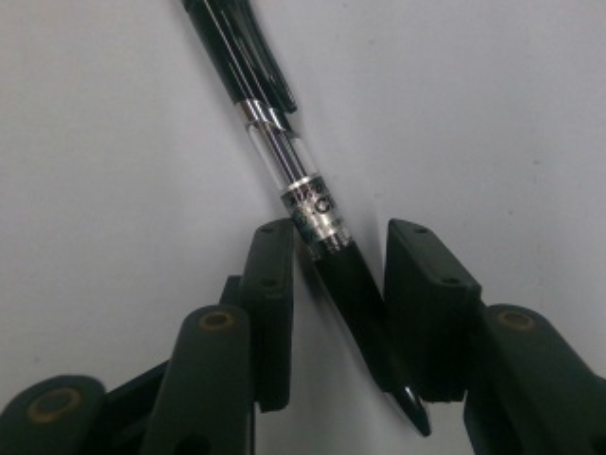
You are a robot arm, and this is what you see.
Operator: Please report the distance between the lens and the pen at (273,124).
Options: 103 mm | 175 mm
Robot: 103 mm
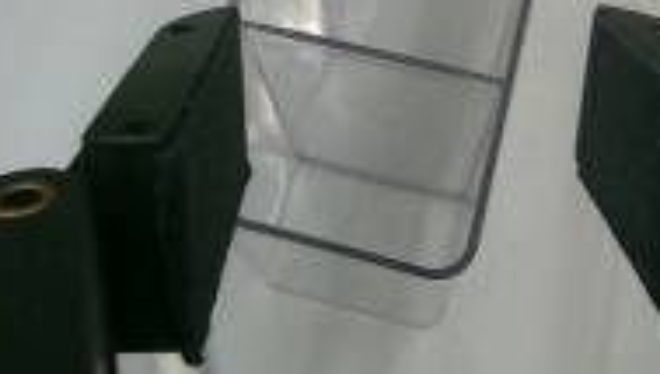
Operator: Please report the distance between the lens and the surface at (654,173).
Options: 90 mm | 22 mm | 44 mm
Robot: 90 mm
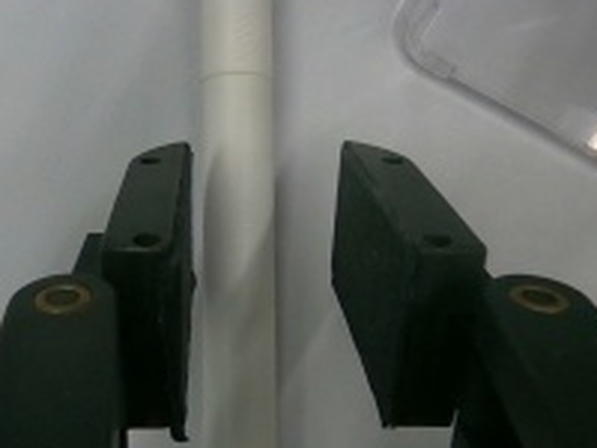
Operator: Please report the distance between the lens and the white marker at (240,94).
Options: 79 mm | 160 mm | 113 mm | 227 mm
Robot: 113 mm
